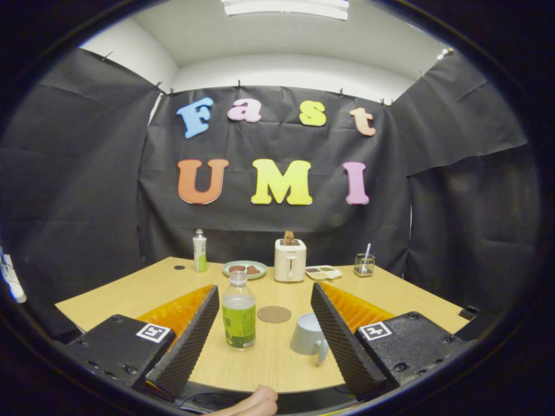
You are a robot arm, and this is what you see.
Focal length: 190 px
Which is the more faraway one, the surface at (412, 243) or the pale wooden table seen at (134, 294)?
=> My answer is the surface at (412, 243).
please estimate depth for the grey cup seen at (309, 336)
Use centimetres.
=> 25.8 centimetres or so.
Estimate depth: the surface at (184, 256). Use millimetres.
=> Looks like 979 millimetres.
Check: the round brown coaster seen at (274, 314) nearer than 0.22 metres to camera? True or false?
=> False
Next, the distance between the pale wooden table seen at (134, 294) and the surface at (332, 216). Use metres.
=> Just about 1.037 metres.
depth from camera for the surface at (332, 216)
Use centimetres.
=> The surface at (332, 216) sits about 104.8 centimetres away.
